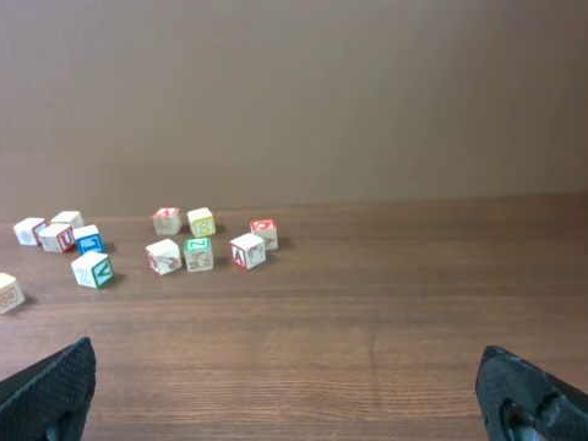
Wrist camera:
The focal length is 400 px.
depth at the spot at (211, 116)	56.9cm
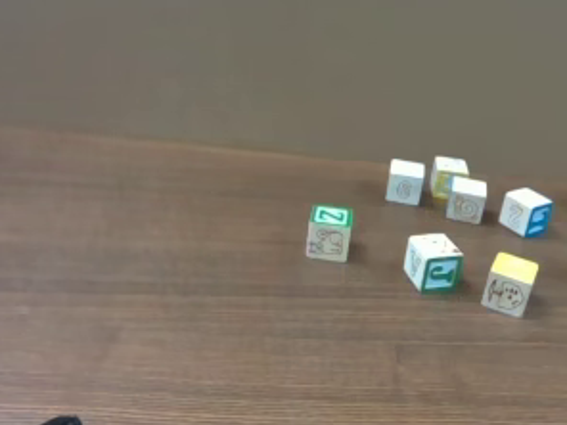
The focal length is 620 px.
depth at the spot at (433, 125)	60.5cm
